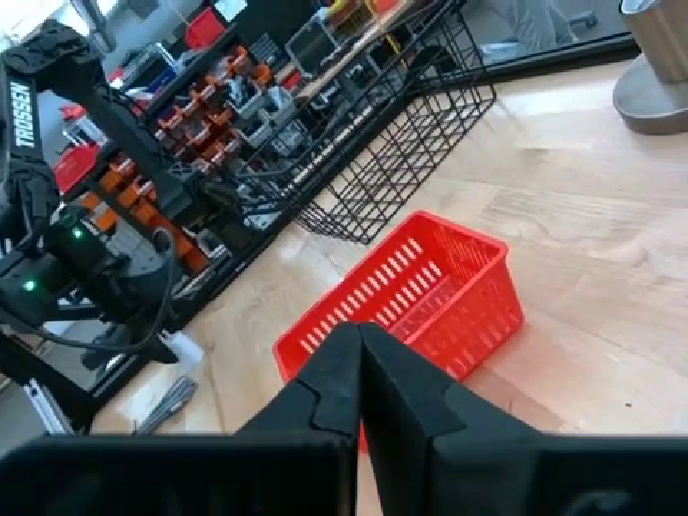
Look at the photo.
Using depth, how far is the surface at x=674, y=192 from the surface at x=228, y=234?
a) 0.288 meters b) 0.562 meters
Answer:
b
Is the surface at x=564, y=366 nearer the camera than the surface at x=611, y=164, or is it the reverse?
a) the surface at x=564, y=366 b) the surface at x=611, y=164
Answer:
a
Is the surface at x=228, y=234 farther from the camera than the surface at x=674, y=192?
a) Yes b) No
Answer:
a
